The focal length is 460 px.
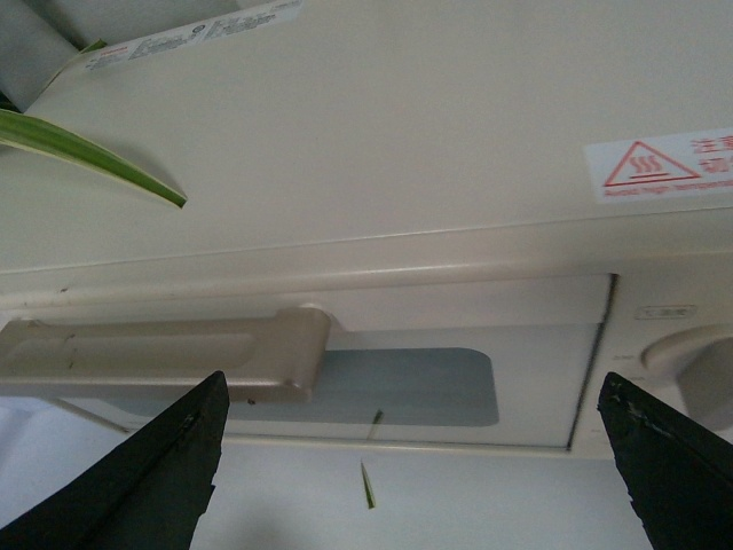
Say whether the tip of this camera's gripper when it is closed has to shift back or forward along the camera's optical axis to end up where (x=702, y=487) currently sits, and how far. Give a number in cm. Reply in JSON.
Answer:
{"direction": "back", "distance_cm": 2.8}

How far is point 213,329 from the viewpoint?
0.15 meters

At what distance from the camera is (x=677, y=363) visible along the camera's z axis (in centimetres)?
13.5

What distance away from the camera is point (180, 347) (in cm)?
14.4

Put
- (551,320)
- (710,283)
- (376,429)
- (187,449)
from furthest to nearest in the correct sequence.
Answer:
(376,429) > (551,320) > (710,283) > (187,449)

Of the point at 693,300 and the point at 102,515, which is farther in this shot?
the point at 693,300

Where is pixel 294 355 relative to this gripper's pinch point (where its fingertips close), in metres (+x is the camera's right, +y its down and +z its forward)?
(-0.028, -0.001, 0.030)

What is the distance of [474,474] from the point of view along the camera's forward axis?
0.27 m

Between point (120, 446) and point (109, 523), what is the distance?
1.5cm

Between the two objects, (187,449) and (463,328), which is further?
(463,328)

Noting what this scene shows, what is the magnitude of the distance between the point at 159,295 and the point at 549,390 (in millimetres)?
144

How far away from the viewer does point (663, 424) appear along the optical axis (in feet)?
0.26

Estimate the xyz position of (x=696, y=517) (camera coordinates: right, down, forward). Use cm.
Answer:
(5.4, 3.9, 7.4)

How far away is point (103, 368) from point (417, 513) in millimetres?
201

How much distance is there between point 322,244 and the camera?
0.443 ft

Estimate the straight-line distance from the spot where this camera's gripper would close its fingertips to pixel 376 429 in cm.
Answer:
15.7

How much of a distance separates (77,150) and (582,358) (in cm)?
19.2

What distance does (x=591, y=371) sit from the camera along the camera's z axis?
6.07 inches

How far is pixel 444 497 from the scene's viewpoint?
0.27m

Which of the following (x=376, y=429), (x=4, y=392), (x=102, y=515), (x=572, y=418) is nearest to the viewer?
(x=102, y=515)

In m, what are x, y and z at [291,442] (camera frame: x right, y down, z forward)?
(-0.046, 0.100, 0.279)

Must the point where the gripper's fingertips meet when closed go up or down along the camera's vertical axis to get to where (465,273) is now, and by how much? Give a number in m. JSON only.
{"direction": "up", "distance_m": 0.024}

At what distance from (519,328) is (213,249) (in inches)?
3.88

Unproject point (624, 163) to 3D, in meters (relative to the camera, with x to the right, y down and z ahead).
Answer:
(0.068, -0.031, 0.120)

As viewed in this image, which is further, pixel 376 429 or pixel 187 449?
pixel 376 429

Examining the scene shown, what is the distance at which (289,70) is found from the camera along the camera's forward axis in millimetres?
204

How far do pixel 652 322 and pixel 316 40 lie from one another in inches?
7.29
